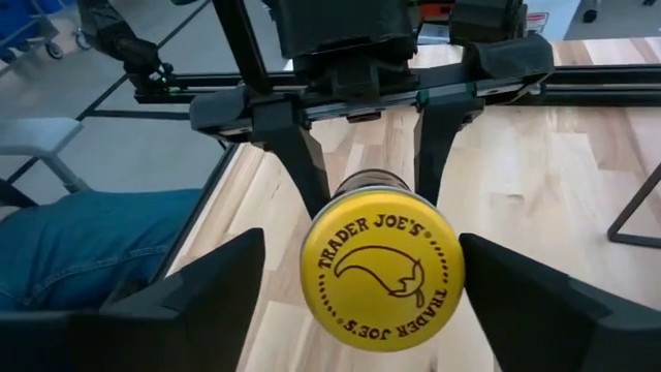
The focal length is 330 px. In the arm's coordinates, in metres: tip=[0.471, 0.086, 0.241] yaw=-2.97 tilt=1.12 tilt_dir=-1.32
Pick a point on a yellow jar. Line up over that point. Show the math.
Yellow jar: at (381, 270)
Where the gripper would land: (364, 246)
Error right in the picture ≈ 0.005 m
Error up in the picture ≈ -0.013 m
Picture right, in the arm's axes = (cos(yaw), sin(yaw)) = (cos(-2.97), sin(-2.97)) = (-0.985, -0.171)
Picture up, in the arm's axes = (-sin(yaw), cos(yaw)) = (0.171, -0.985)
Move = error right * picture right + error up * picture up = 0.005 * (-0.985, -0.171) + (-0.013) * (0.171, -0.985) = (-0.007, 0.012) m
New position = tip + move = (0.471, 0.086) + (-0.007, 0.012) = (0.464, 0.098) m
Length of the move = sqrt((-0.007)^2 + 0.012^2) = 0.014 m
Lined up already (within 0.02 m)? 0.014 < 0.02, so yes
